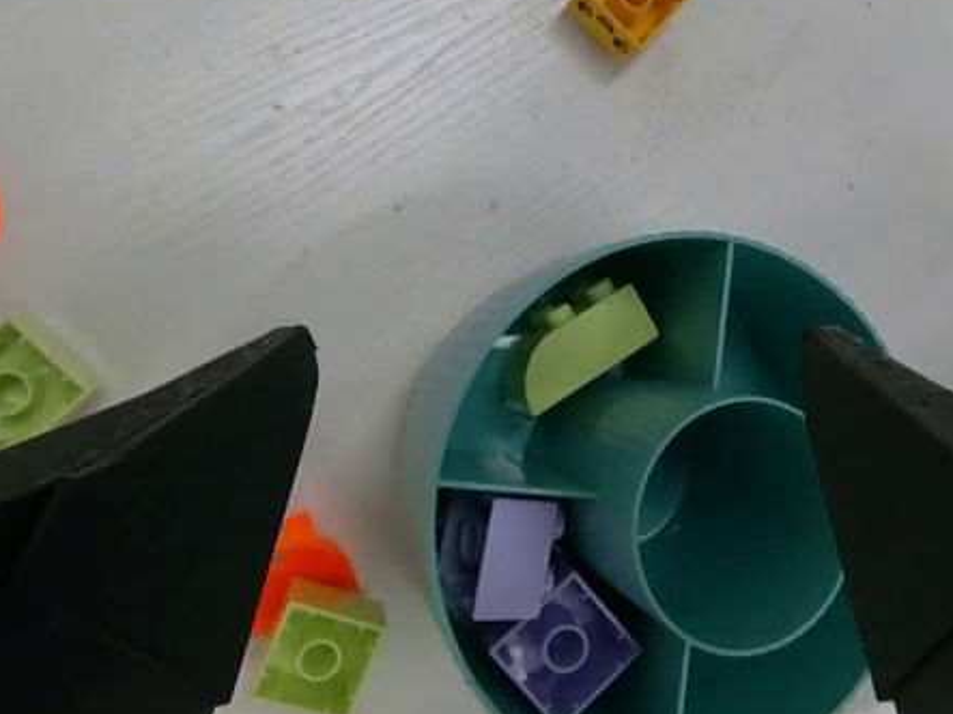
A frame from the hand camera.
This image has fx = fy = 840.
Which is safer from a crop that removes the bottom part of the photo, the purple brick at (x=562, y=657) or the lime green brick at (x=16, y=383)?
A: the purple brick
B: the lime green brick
B
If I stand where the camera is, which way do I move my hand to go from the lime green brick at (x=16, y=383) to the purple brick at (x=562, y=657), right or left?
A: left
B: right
B
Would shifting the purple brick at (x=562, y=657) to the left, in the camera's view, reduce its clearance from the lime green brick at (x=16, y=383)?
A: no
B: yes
B
